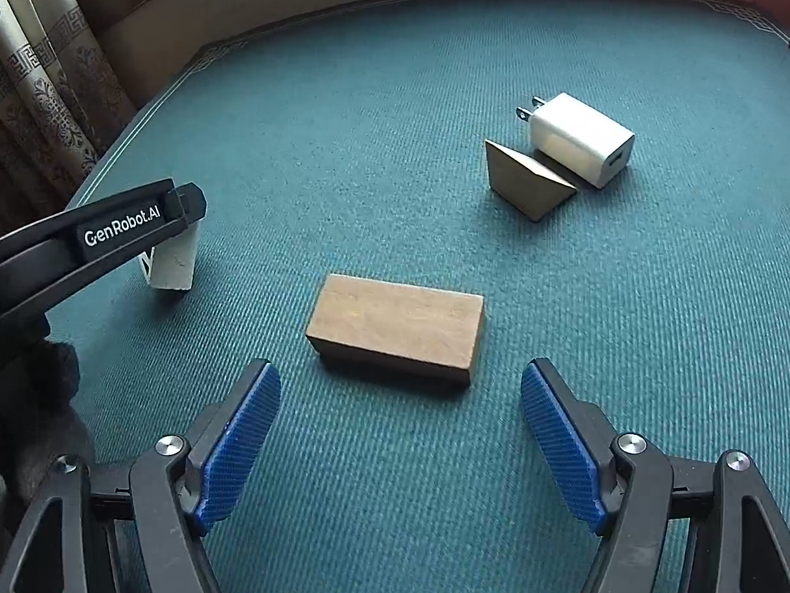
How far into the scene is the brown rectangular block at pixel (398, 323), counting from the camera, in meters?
0.131 meters, roughly.
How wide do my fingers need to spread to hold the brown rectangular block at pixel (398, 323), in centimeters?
roughly 3.0 centimeters
